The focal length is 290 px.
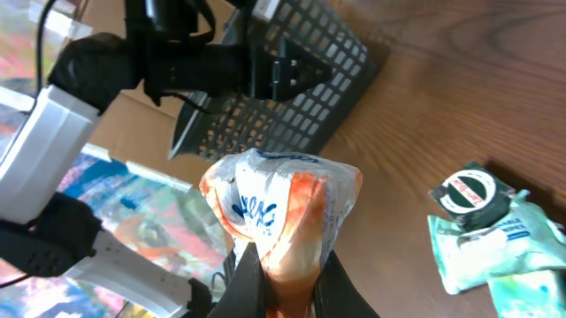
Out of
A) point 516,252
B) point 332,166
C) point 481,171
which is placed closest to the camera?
point 332,166

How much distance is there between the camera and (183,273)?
1210 mm

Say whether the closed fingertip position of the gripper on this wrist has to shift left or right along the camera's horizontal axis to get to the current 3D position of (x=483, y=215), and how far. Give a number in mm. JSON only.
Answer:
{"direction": "right", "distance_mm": 205}

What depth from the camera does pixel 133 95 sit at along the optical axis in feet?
2.840

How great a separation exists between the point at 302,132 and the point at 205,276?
0.943m

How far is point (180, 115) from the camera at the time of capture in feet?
2.026

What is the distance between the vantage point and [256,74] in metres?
0.319

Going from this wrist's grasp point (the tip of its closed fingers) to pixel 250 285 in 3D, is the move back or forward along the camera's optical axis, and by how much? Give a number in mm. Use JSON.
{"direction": "back", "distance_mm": 32}

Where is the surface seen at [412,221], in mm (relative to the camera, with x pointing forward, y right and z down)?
(386, 178, 86)

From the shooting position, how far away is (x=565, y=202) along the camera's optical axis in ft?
0.875

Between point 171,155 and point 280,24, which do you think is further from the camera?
point 171,155

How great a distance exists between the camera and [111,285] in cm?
42.2

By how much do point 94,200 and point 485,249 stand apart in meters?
1.091

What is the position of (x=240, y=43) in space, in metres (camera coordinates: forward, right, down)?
(0.341, -0.048, -0.136)

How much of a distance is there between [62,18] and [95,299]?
996mm

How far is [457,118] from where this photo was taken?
393 millimetres

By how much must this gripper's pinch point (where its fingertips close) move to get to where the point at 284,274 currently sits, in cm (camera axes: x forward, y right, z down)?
(-2.7, 0.1, -0.7)

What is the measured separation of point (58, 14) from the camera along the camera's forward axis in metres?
0.826

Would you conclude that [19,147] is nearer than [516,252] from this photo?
No

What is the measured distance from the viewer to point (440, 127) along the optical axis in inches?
16.09

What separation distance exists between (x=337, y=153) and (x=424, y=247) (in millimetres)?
266

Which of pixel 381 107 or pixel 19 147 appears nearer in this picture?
pixel 19 147

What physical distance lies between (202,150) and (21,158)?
0.274 m

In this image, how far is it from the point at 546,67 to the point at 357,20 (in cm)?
50.2

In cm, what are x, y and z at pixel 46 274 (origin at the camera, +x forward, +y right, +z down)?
(35.9, -29.5, 14.7)

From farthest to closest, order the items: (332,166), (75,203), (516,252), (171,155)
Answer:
(171,155)
(75,203)
(516,252)
(332,166)

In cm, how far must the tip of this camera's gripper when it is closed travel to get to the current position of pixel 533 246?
26.9
